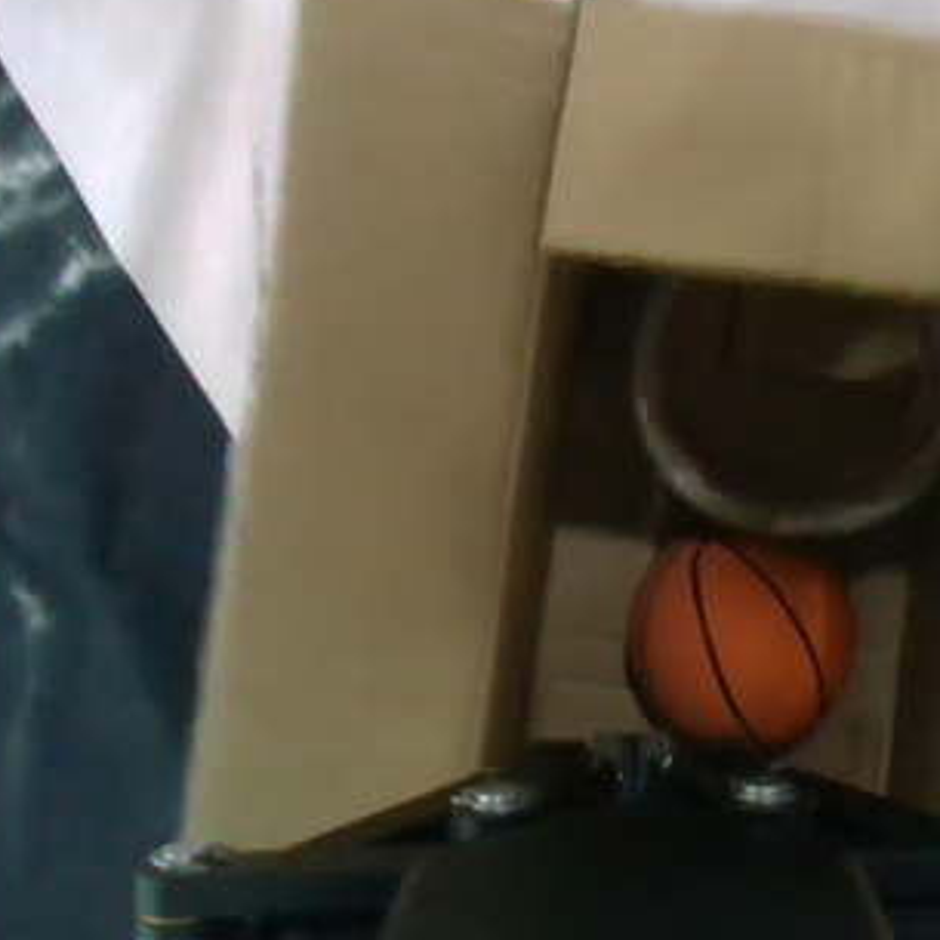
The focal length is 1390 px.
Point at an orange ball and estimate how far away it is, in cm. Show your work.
Pixel: (741, 630)
Edge pixels: (628, 630), (851, 662)
Span in the image = √((851 - 628)² + (662 - 630)²) = 225 px
Real span ≈ 5.6 cm
Distance from the camera = focal length × real span / span in the image = 1390 × 5.6 / 225 = 34.6 cm
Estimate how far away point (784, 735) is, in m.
0.349
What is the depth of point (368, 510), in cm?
24.3
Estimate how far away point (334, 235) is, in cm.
23.4
